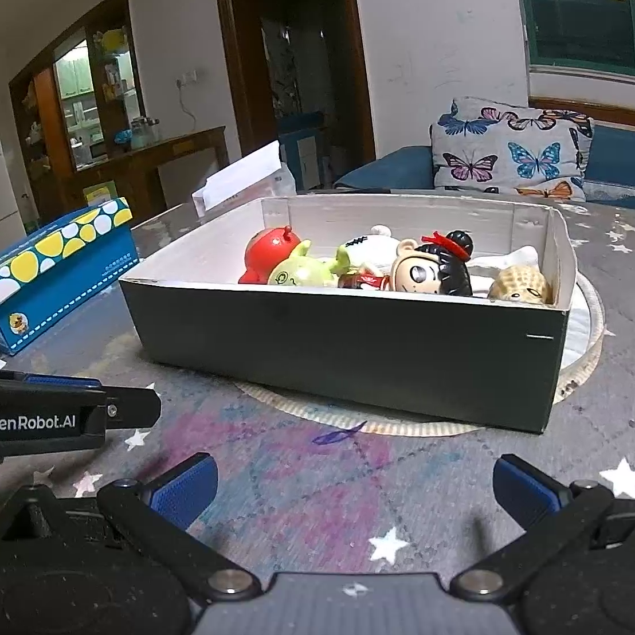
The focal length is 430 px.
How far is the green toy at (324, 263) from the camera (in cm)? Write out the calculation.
Physical size ≈ 4.9 cm
Endpoints: (281, 262), (350, 265)
Apparent size = √((350 − 281)² + (265 − 262)²) = 69 px
Depth = focal length × physical size / apparent size = 430 × 4.9 / 69 = 30.5 cm
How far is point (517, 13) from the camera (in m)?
1.370
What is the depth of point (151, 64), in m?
2.158
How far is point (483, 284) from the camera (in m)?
0.286
